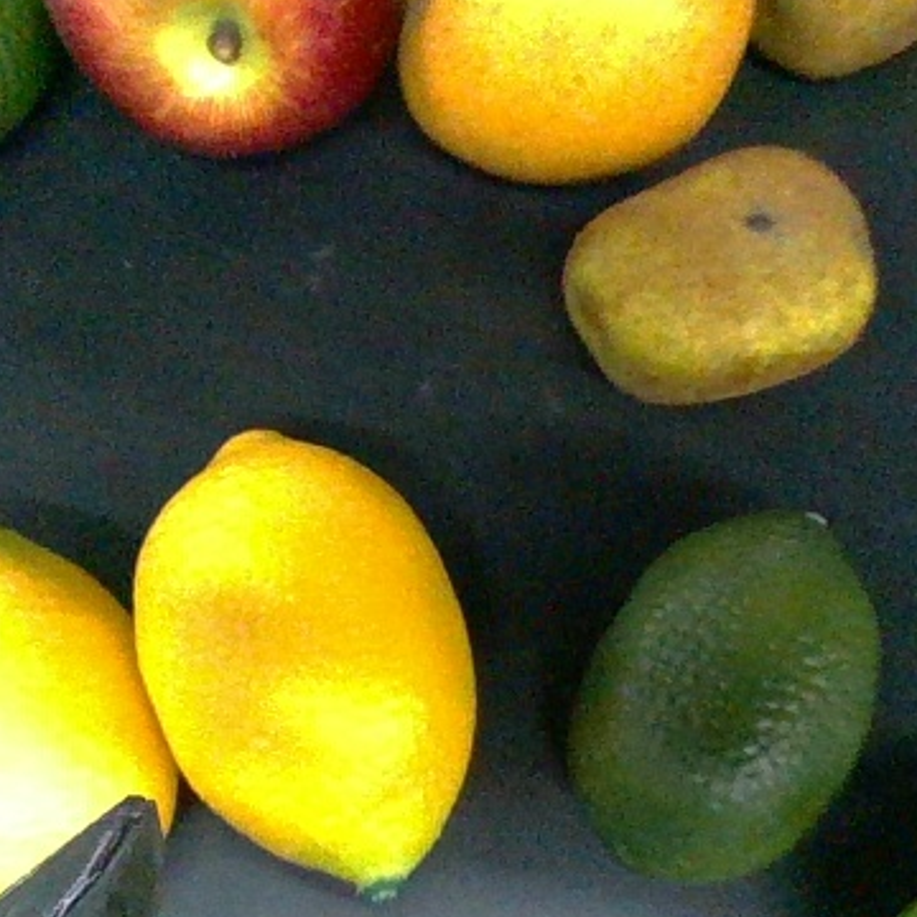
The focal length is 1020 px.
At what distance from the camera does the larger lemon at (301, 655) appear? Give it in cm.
18.9 centimeters
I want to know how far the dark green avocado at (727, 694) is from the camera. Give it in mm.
191 millimeters
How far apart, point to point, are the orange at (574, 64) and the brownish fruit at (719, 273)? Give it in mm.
59 millimeters
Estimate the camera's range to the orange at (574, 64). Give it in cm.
22.7 centimeters
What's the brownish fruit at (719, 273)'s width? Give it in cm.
6.8 centimeters
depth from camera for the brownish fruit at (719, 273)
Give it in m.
0.220 meters
